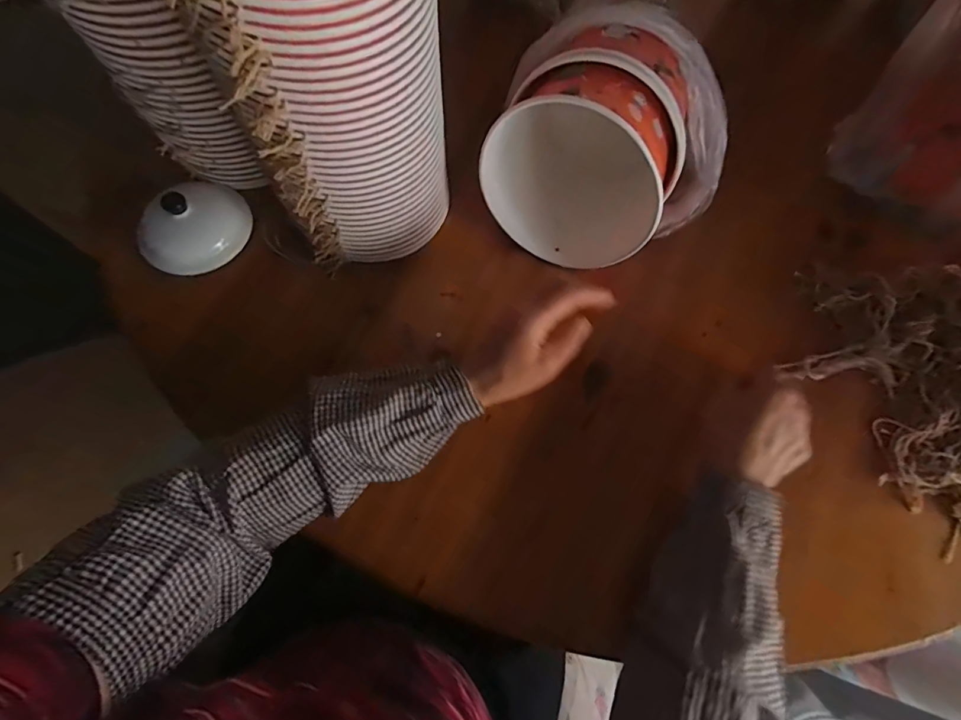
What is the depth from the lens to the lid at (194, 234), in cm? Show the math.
Edge pixels: (136, 228), (253, 228)
Actual span parallel to the image plane ≈ 11.5 cm
Span in the image = 253 - 136 = 117 px
Focal length ≈ 440 px
Depth = focal length · actual span / span in the image = 440 · 11.5 / 117 = 43.2 cm
